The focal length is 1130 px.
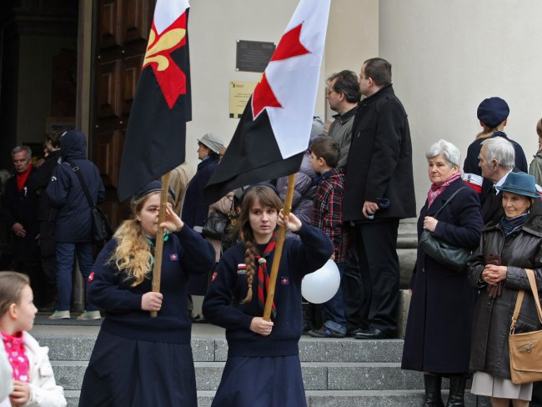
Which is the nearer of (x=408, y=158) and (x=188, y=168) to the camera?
(x=408, y=158)

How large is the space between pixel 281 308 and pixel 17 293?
1.74m

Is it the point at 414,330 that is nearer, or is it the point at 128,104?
the point at 414,330

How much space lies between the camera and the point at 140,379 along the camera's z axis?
5797mm

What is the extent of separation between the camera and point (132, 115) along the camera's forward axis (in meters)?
5.91

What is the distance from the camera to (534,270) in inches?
278

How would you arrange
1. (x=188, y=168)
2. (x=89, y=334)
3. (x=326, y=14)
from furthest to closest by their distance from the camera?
(x=188, y=168), (x=89, y=334), (x=326, y=14)

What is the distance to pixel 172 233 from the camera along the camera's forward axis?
6.02m

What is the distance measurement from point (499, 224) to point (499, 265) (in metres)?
0.31

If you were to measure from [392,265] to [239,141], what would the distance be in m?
3.15

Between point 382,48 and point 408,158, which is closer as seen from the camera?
point 408,158

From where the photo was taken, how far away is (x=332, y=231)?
8.85 m

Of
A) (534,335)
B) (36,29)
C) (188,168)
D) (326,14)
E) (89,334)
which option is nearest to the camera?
(326,14)

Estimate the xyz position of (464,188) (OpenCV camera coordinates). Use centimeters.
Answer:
(133, -11, 775)

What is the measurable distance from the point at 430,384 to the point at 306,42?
3.01 meters

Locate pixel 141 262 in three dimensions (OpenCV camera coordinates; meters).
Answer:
(-0.67, 0.31, 5.87)

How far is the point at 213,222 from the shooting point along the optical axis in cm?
966

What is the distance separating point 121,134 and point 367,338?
13.3ft

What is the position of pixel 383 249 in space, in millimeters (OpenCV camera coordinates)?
(875, 358, 8742)

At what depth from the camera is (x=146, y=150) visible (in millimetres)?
5867

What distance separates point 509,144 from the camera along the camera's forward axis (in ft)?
25.6

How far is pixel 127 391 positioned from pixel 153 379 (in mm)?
147

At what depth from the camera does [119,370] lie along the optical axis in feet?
19.0
